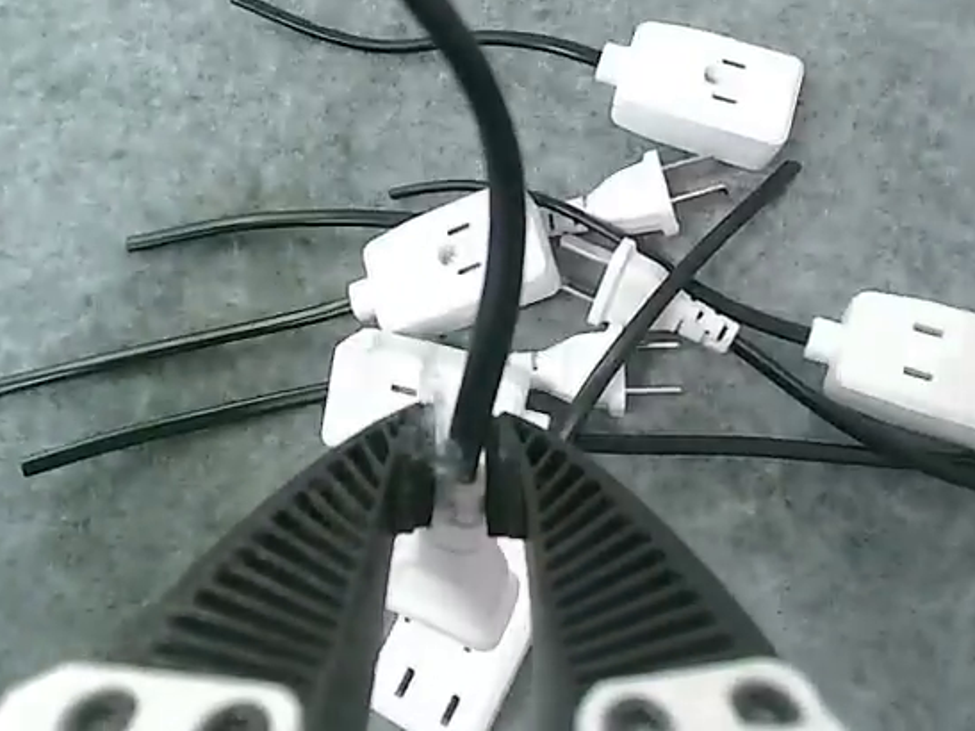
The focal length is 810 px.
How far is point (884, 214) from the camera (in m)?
0.23
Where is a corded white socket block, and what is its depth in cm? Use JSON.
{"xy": [462, 262], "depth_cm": 21.2}
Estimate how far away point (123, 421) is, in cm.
23.7
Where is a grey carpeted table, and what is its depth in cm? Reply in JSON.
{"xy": [95, 90], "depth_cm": 27.8}
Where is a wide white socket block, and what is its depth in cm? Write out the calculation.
Pixel: (940, 371)
Endpoints: (916, 431), (951, 307)
Apparent size = √((951 - 916)² + (431 - 307)²) = 129 px
Actual size ≈ 3.2 cm
Depth = focal length · actual size / apparent size = 810 · 3.2 / 129 = 20.1 cm
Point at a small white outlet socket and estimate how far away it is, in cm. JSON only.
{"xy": [421, 689], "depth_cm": 18.5}
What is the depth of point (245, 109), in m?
0.27
